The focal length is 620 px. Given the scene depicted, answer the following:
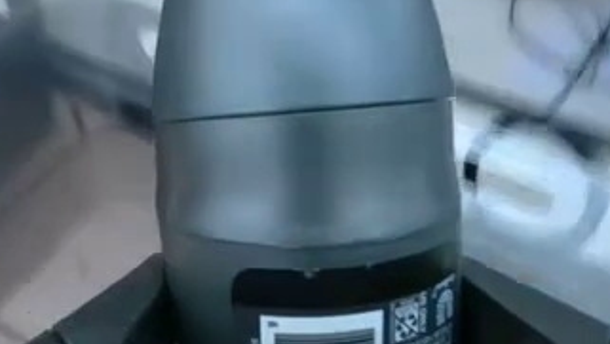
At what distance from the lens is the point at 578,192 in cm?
23.9

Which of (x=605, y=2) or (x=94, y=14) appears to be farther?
(x=605, y=2)

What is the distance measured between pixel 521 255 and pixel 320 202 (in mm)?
203

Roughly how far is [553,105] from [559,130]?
9.8 centimetres

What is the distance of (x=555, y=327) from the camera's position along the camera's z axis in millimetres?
76

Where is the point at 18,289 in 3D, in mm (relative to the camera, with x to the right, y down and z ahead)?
(-132, 54, 269)

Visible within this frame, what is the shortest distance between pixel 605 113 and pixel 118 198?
1.65 meters

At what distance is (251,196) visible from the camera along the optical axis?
7.8 centimetres

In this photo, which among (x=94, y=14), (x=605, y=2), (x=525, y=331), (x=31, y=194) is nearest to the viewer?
(x=525, y=331)

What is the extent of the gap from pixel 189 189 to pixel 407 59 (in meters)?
0.03

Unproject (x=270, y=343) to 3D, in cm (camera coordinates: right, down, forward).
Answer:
(-0.5, 2.2, 8.0)

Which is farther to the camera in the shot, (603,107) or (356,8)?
(603,107)

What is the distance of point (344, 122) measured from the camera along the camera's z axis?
7.8 cm

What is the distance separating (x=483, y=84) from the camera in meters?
1.74

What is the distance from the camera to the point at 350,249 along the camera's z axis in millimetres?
78

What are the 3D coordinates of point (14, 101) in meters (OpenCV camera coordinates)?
(-0.138, -0.033, 0.278)

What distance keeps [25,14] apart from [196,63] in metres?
0.22

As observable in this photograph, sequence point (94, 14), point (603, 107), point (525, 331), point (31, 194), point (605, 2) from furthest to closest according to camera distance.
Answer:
point (605, 2) > point (603, 107) > point (31, 194) > point (94, 14) > point (525, 331)

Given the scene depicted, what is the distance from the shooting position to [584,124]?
1658 millimetres

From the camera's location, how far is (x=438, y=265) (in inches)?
3.31

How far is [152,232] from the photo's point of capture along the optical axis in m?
0.30

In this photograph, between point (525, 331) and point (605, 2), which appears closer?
point (525, 331)
